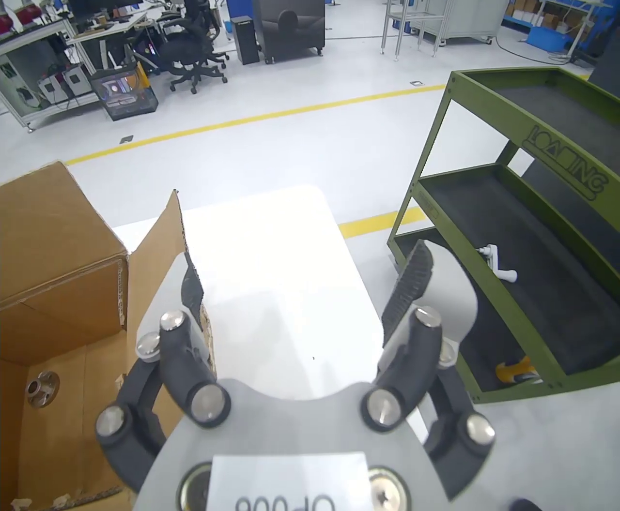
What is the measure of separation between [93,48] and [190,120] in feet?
4.20

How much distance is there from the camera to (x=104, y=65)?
2.15m

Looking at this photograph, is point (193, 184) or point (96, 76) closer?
point (193, 184)

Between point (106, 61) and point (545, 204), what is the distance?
353.8 cm

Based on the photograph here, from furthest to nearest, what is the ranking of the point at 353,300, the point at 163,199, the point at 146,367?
the point at 163,199 > the point at 353,300 > the point at 146,367

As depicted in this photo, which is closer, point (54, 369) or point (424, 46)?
point (54, 369)

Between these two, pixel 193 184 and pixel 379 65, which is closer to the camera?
pixel 193 184

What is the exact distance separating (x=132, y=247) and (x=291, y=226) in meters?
0.35

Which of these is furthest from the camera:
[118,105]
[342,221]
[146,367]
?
[118,105]

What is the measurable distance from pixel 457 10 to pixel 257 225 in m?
4.22

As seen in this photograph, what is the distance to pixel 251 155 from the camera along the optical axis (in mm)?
1759

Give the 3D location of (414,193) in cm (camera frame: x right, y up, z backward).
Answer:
(40.0, 19.2, -79.2)

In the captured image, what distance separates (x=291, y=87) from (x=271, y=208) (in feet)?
8.27

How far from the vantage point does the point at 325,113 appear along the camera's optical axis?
2058 mm

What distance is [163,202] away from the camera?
1.52 meters

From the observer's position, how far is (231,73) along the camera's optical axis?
111.26 inches

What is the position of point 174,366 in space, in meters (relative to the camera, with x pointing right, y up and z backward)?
(-0.038, -0.036, -0.071)

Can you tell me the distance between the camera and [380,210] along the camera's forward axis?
1355mm

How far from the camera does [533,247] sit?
63.6 cm

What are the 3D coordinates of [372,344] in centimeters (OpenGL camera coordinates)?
(11.1, -14.9, -35.4)

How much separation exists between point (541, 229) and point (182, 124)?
2.60m

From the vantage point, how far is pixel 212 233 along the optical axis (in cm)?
50.7

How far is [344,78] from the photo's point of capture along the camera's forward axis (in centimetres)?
249.4
